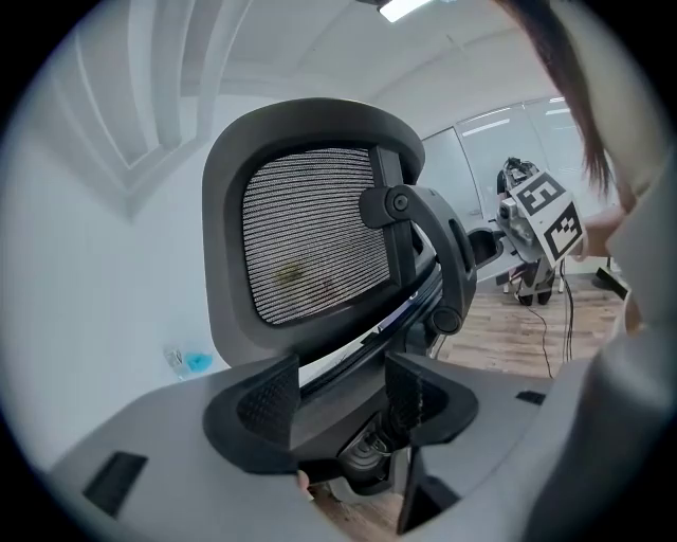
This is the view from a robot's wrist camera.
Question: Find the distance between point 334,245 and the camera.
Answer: 11.0 cm from the camera.

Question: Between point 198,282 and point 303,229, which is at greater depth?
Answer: Point 198,282 is deeper.

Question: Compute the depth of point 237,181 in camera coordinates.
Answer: Estimated at 7.8 cm.

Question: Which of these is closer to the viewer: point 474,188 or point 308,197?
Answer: Going with point 308,197.

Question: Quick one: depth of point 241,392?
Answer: Somewhere near 4.5 cm.

